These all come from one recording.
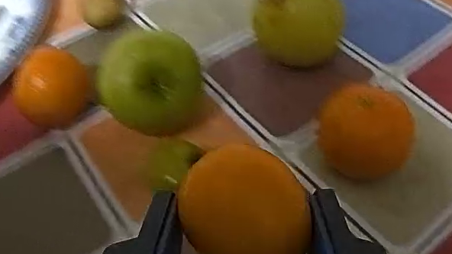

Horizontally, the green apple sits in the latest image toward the left.
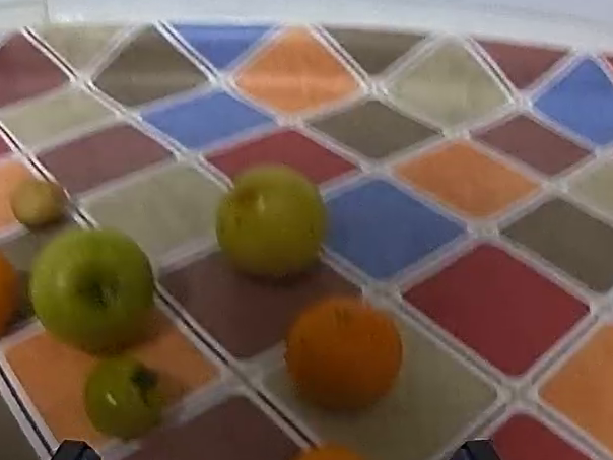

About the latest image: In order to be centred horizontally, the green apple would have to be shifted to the right.
